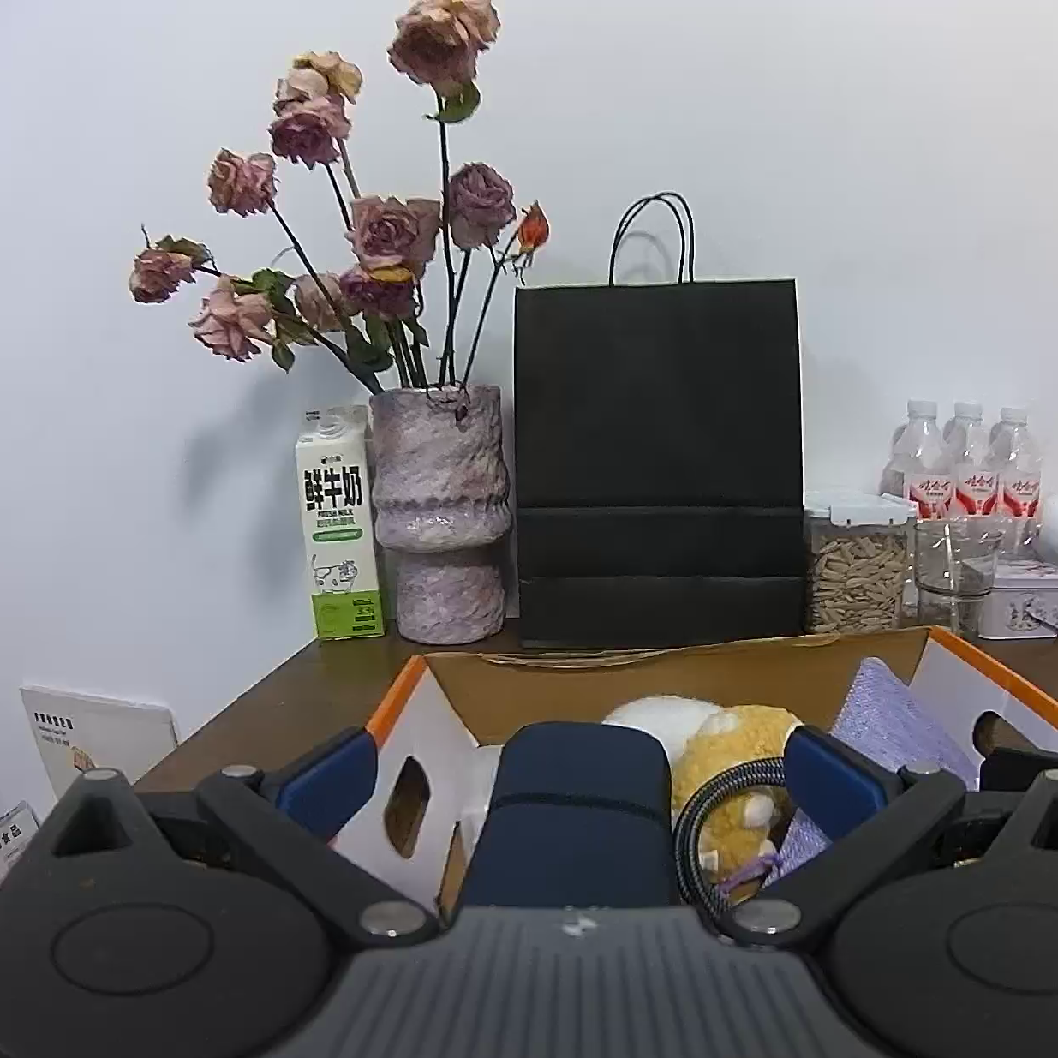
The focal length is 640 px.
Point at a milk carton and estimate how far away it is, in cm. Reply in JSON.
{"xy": [338, 532], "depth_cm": 60.4}
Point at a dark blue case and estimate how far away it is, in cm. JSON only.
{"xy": [576, 805], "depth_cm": 22.4}
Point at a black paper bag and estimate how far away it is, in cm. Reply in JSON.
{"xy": [656, 464], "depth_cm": 55.2}
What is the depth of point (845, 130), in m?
0.546
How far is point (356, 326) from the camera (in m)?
0.556
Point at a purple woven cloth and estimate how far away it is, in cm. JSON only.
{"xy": [893, 726], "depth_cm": 27.1}
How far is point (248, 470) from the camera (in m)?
0.703
